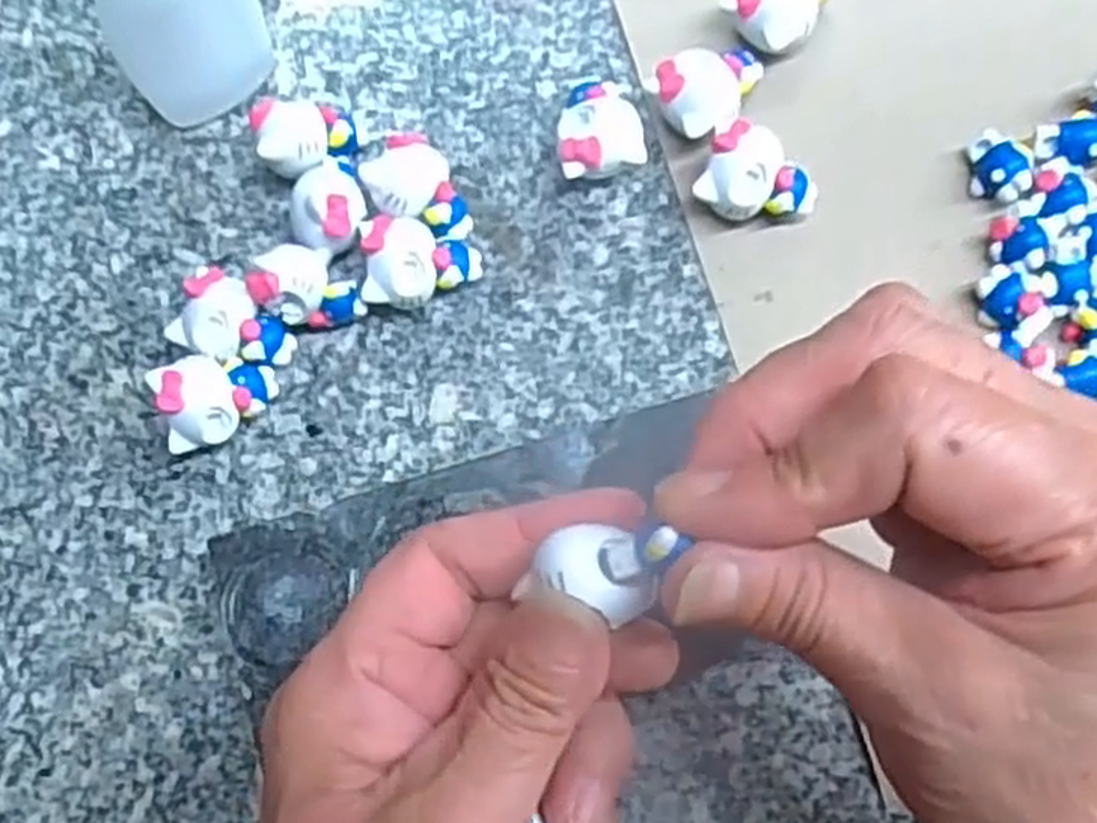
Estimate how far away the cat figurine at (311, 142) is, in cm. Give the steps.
Endpoints: (253, 138), (360, 138)
Actual size ≈ 3.3 cm
Apparent size = 360 - 253 = 107 px
Focal length ≈ 1030 px
Depth = focal length * actual size / apparent size = 1030 * 3.3 / 107 = 31.8 cm
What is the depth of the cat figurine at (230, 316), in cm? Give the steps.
Endpoints: (183, 301), (295, 347)
Actual size ≈ 3.6 cm
Apparent size = sqrt((295 - 183)^2 + (347 - 301)^2) = 121 px
Depth = focal length * actual size / apparent size = 1030 * 3.6 / 121 = 30.6 cm
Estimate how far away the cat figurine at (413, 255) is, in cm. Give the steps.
Endpoints: (363, 260), (481, 260)
Actual size ≈ 3.5 cm
Apparent size = 481 - 363 = 118 px
Depth = focal length * actual size / apparent size = 1030 * 3.5 / 118 = 30.6 cm
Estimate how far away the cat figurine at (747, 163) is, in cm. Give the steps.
Endpoints: (691, 187), (817, 187)
Actual size ≈ 3.8 cm
Apparent size = 817 - 691 = 126 px
Depth = focal length * actual size / apparent size = 1030 * 3.8 / 126 = 31.1 cm
